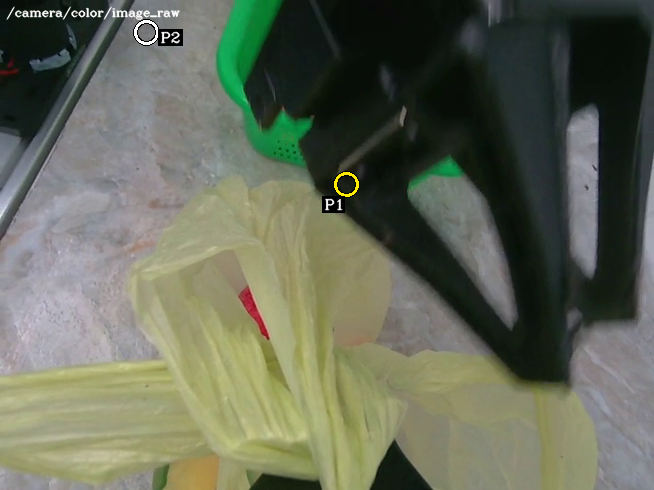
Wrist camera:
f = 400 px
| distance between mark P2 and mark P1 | 448 millimeters. |
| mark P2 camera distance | 438 millimeters. |
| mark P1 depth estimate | 106 millimeters. |
